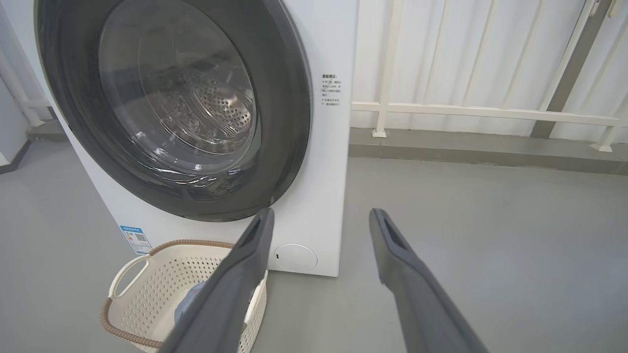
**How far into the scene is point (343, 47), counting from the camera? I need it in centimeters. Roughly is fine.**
The camera sees point (343, 47) at a depth of 34 cm.

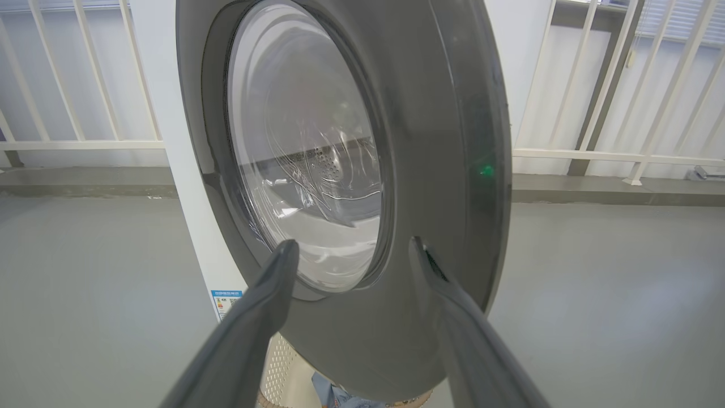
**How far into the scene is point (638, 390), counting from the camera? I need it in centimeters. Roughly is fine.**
The camera sees point (638, 390) at a depth of 54 cm.

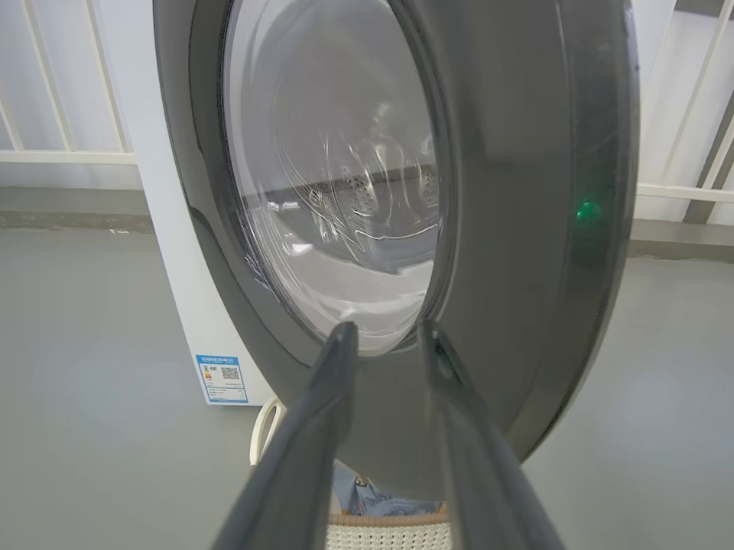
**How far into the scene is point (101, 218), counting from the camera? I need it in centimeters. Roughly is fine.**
The camera sees point (101, 218) at a depth of 135 cm.

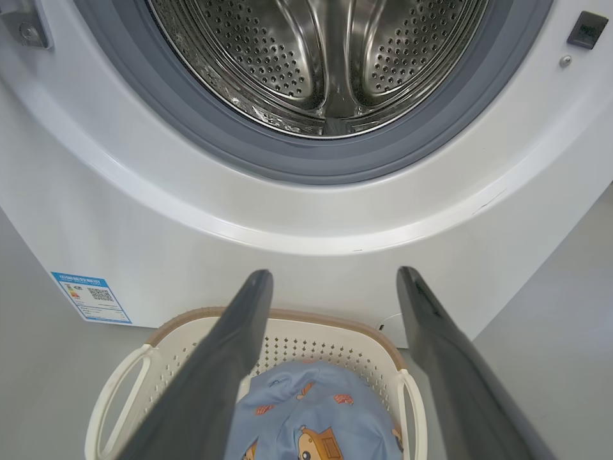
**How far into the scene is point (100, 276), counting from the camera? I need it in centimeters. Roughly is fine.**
The camera sees point (100, 276) at a depth of 40 cm.

